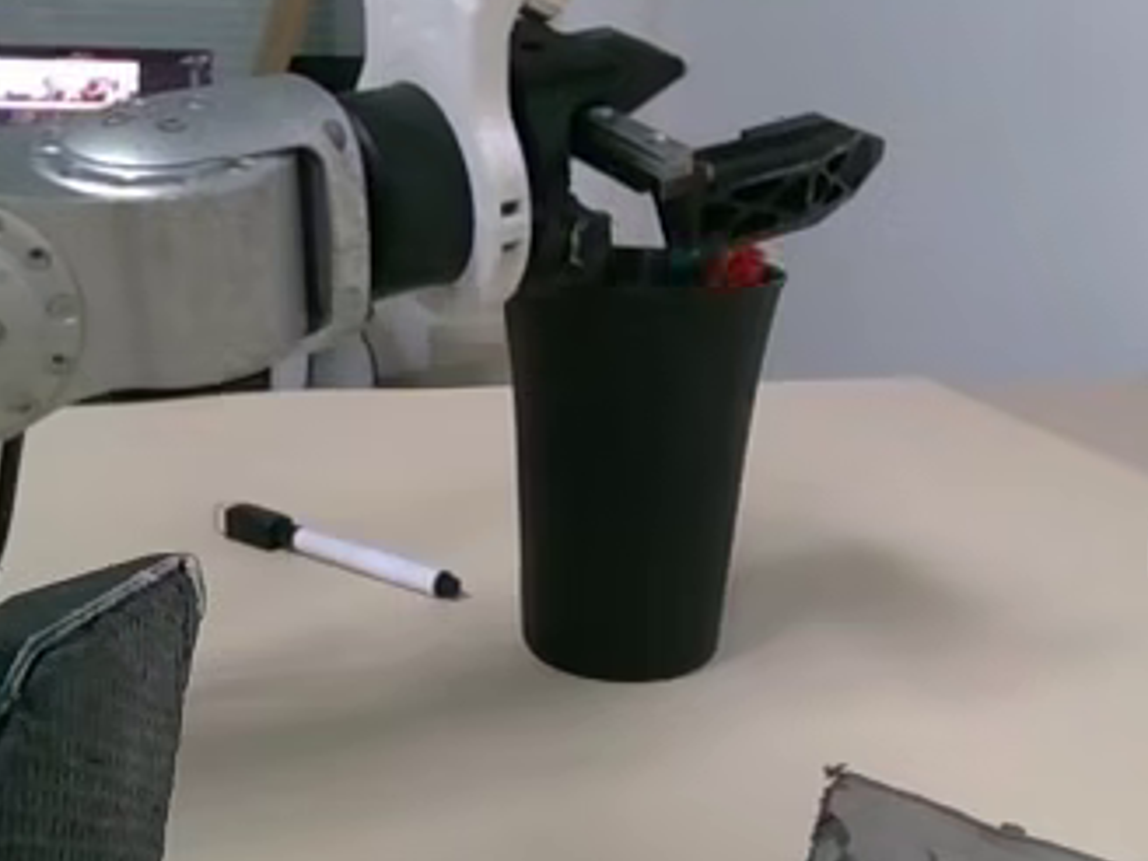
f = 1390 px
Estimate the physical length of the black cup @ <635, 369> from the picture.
approximately 0.121 m

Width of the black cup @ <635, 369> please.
approximately 0.062 m

